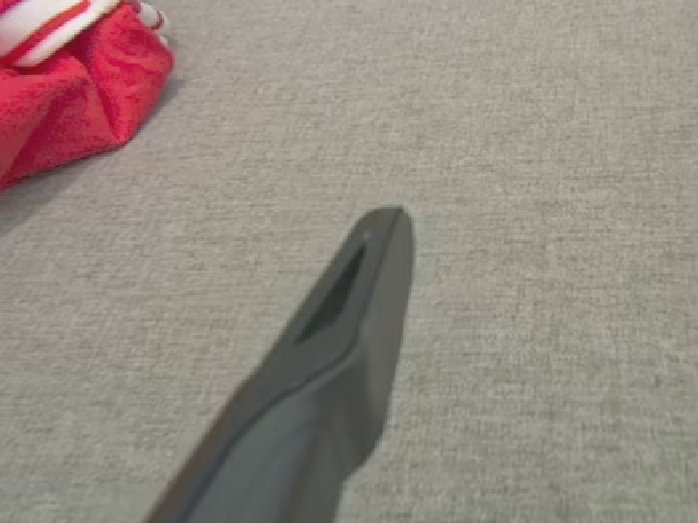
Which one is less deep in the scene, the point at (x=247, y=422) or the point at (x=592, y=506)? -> the point at (x=247, y=422)
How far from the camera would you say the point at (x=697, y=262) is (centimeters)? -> around 17.2 centimeters
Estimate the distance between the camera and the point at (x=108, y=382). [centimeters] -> around 20.5 centimeters
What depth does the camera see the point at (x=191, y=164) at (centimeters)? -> around 25.0 centimeters
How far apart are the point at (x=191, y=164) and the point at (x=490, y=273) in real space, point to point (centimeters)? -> around 10.4 centimeters
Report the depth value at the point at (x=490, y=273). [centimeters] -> around 18.9 centimeters
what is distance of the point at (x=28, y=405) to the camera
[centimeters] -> around 20.8 centimeters
